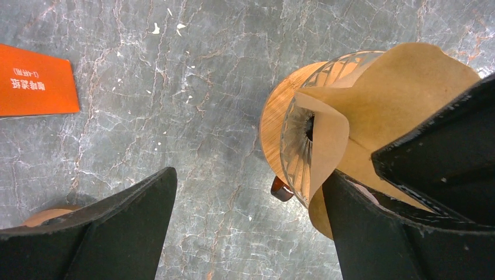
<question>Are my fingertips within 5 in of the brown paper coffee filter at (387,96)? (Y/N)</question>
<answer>Y</answer>
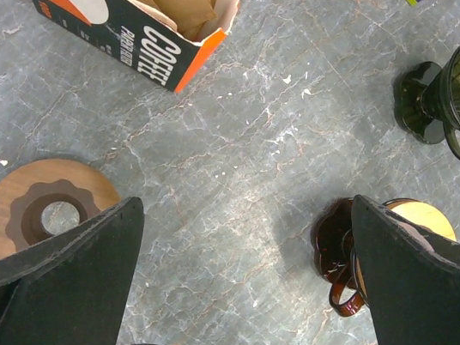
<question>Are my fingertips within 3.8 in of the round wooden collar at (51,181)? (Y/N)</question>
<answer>N</answer>
